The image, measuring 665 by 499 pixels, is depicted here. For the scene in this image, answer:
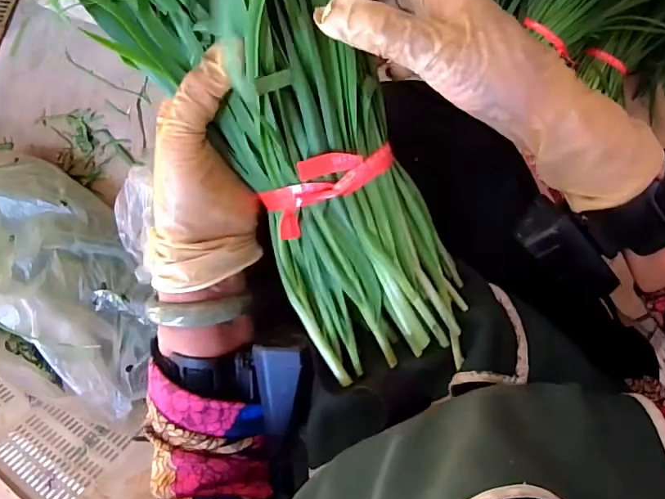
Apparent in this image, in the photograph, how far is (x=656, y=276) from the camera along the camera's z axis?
23.7 cm

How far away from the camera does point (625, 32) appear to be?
0.550m

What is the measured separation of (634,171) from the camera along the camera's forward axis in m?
0.203

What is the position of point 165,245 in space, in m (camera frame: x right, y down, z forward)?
(-0.091, -0.001, 0.263)

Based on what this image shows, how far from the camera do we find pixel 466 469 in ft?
0.556

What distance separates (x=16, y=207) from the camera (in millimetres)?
773

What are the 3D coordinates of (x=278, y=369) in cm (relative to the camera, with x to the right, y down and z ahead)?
(-3.2, 7.1, 29.2)

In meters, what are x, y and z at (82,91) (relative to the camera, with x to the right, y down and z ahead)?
(-0.495, -0.297, 0.863)

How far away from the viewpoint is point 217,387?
0.952ft

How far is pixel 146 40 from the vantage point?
0.230 m

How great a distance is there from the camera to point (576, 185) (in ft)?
0.747

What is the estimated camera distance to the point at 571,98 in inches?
7.82
